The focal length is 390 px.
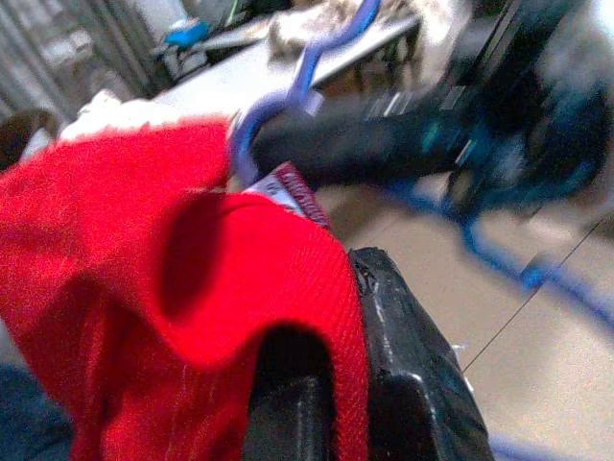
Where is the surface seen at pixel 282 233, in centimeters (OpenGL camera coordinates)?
(-0.5, -0.1, -7.3)

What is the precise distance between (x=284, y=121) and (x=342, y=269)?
7.3 cm

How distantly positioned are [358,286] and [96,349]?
7.4 centimetres

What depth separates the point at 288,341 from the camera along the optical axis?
0.061 meters

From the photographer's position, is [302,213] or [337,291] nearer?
[337,291]

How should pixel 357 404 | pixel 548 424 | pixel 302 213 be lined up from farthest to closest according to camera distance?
1. pixel 548 424
2. pixel 302 213
3. pixel 357 404

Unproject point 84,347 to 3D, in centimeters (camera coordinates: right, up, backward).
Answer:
(-6.1, -3.1, -10.4)

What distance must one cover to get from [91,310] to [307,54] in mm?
102

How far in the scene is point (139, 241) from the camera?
0.239 feet

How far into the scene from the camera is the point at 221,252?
75 mm

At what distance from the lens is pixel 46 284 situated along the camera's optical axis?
3.94 inches

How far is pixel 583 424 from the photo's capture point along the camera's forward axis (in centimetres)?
78.3

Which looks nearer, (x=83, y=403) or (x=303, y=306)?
(x=303, y=306)

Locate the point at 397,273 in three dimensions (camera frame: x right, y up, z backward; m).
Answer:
(0.016, -0.008, -0.074)

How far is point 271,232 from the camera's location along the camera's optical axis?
0.074 metres

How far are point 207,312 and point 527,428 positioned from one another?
0.955 m

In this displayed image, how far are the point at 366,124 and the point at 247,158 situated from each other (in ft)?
0.129

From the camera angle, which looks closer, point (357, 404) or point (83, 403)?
point (357, 404)

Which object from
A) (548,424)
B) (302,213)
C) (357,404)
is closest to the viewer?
(357,404)

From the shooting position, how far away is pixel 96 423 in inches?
4.28

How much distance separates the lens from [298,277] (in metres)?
0.064

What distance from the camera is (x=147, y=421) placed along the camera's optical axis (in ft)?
0.337

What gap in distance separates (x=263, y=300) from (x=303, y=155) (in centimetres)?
6.6
